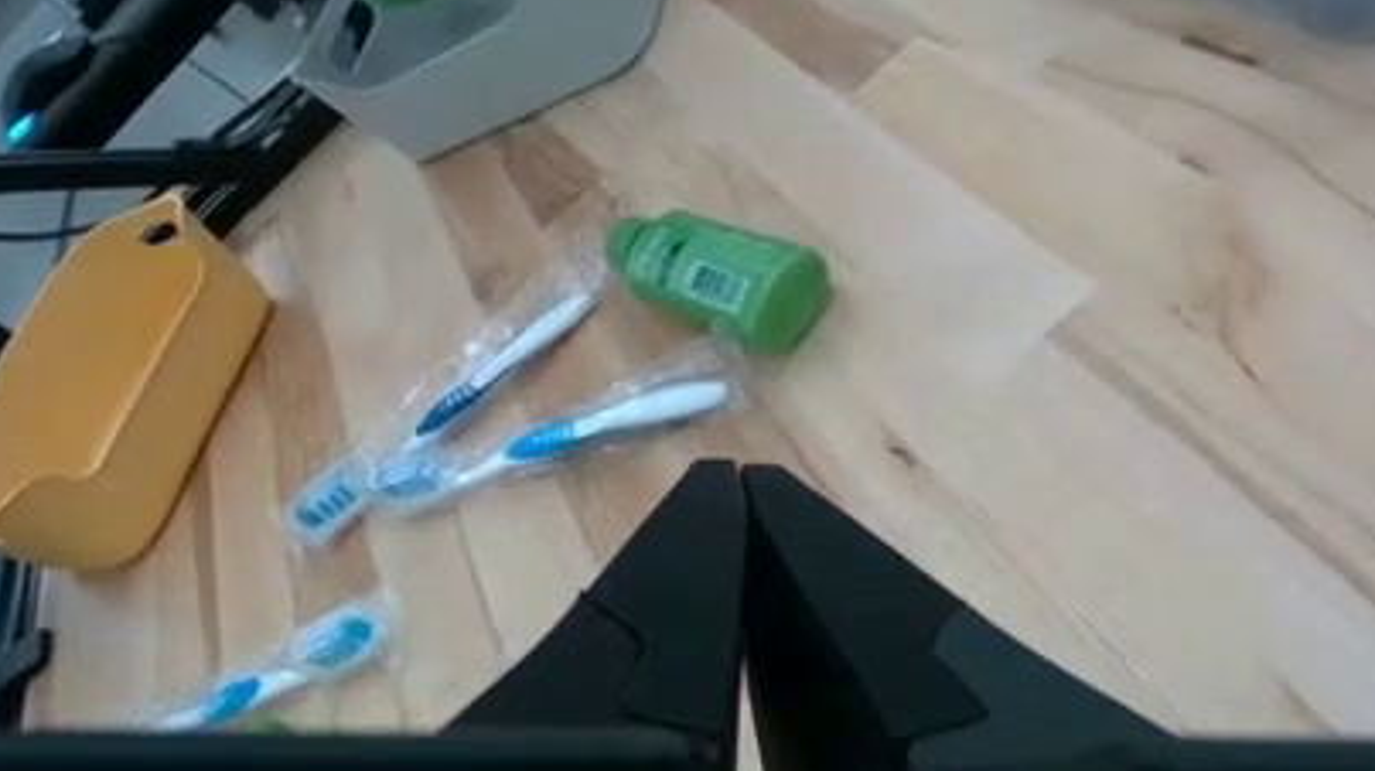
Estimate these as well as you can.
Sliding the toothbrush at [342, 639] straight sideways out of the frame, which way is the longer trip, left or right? right
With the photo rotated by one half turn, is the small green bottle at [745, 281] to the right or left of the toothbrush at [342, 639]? left
